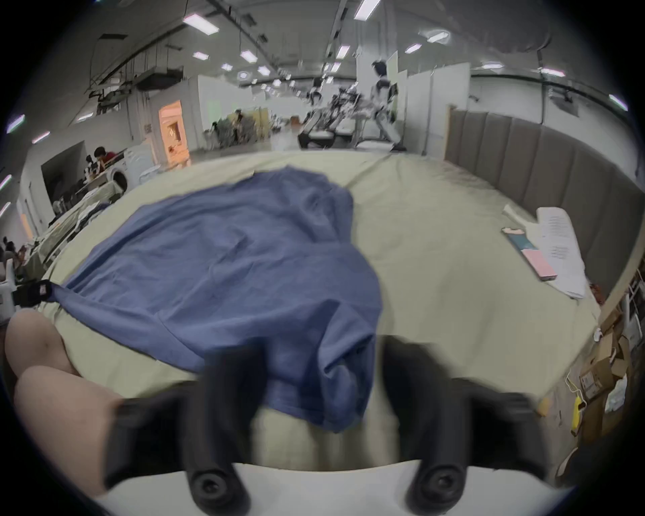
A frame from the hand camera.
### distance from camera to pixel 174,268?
Roughly 8.4 in.

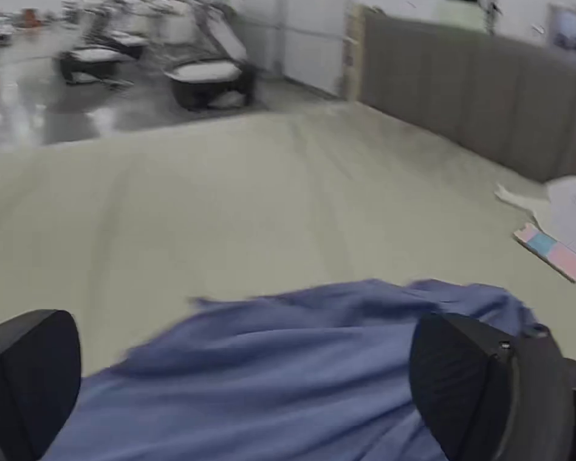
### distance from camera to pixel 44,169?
Roughly 26.2 in.

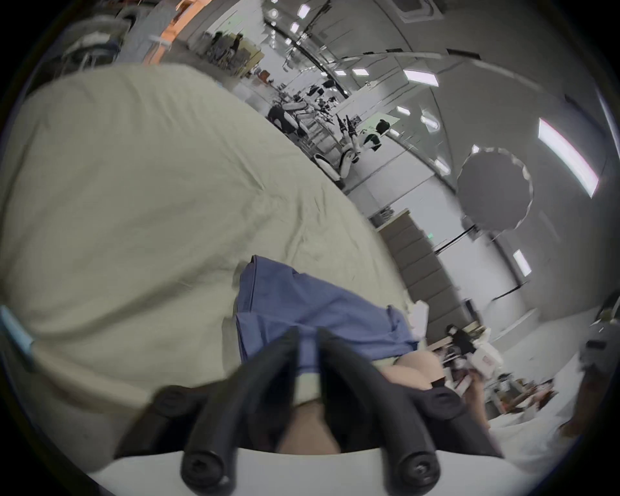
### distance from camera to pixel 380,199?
Roughly 127.4 in.

